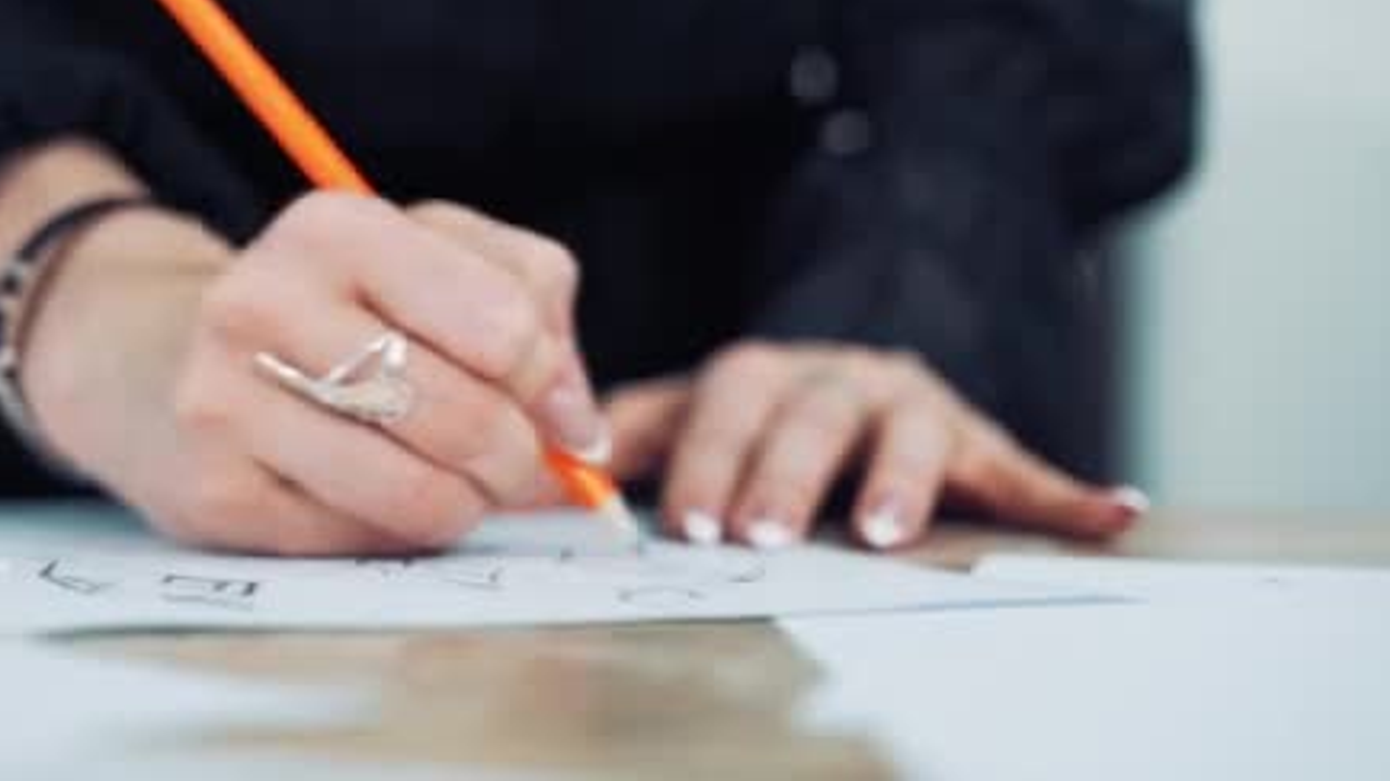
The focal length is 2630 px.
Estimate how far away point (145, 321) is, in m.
0.514
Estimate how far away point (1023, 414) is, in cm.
71.3
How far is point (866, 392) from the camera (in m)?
0.596
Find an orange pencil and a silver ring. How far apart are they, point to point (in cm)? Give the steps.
Orange pencil: at (273, 104), depth ≈ 52.3 cm
Silver ring: at (353, 382), depth ≈ 48.1 cm
Difference across the image ≈ 5.7 cm
Depth difference = 52.3 − 48.1 = 4.2 cm
Straight-line distance = √(difference across the image² + depth difference²) = √(5.7² + 4.2²) = 7.1 cm
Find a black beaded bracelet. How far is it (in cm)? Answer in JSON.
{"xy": [14, 318], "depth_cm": 53.8}
